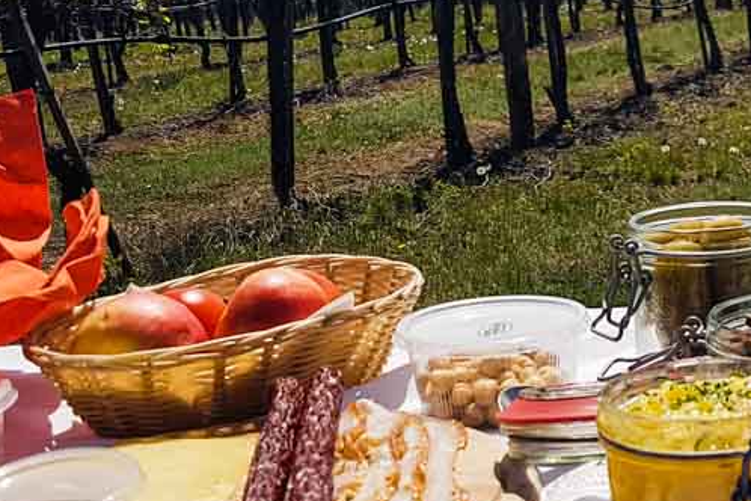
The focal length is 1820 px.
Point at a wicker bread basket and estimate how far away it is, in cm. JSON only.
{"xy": [232, 356], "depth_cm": 83.1}
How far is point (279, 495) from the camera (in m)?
0.67
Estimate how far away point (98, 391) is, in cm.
83.6
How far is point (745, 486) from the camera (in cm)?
62.6
